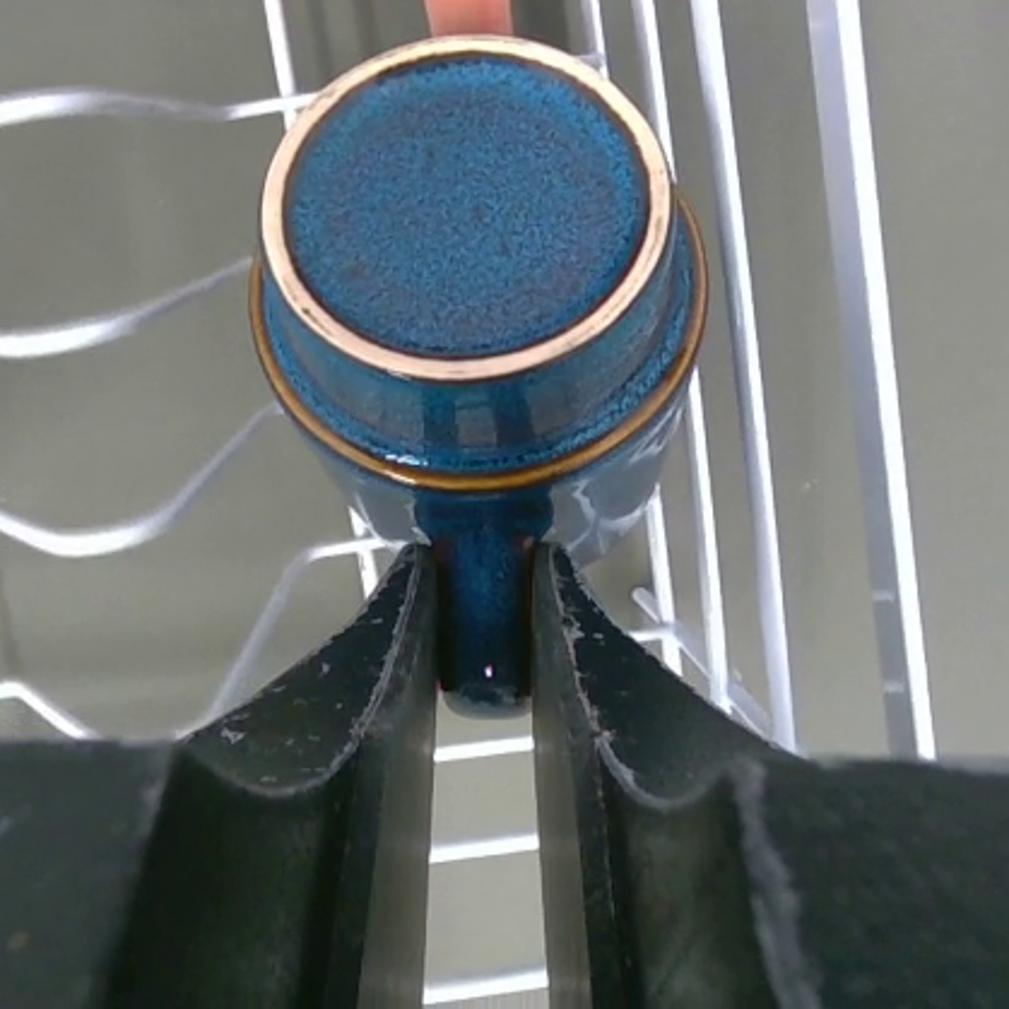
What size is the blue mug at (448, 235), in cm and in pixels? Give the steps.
Actual span ~ 8.3 cm
Edges: (354, 68), (618, 536)
Span in the image = sqrt((618 - 354)**2 + (536 - 68)**2) = 537 px
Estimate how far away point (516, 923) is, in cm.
23.4
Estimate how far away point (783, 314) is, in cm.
21.3
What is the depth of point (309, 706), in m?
0.08
